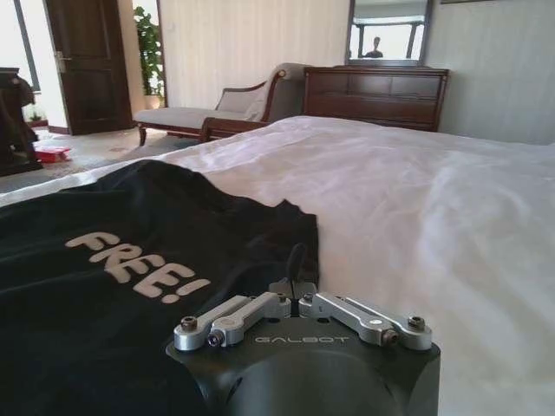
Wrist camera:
closer to camera (pixel (68, 77) vs the black fabric @ (130, 260))	The black fabric @ (130, 260)
measured depth of pixel (299, 136)	1.04 m
pixel (68, 77) / the black fabric @ (130, 260) distance	4.75 m
pixel (139, 99) depth value	5.00 m
pixel (449, 109) depth from viewpoint	2.96 m
pixel (112, 90) depth	4.63 m
